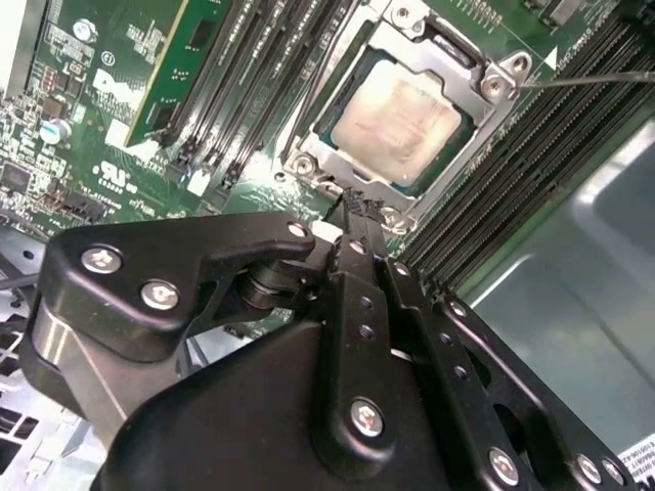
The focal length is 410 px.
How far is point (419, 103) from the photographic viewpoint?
0.161 meters

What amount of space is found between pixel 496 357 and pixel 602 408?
0.210ft

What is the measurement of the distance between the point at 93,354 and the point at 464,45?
0.519 feet

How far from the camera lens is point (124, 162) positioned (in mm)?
181

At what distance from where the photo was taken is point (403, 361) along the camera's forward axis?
0.091m

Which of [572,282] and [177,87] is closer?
[177,87]

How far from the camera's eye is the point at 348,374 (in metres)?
0.069

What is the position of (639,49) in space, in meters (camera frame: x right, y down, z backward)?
(0.121, -0.075, -0.155)

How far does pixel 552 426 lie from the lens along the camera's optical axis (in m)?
0.087

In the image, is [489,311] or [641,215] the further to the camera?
[489,311]

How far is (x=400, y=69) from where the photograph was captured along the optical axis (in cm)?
15.5

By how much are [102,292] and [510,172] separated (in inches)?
6.75

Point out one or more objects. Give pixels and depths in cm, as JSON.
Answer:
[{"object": "cpu cover", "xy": [466, 154], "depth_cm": 17.8}, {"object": "thin locking lever rod", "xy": [604, 77], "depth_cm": 12.5}]

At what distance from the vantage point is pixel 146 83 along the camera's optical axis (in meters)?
0.164

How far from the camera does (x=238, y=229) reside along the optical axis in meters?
0.099

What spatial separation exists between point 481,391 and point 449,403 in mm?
12

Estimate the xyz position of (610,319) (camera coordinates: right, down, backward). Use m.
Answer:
(0.105, 0.028, -0.148)

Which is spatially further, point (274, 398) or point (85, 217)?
point (85, 217)
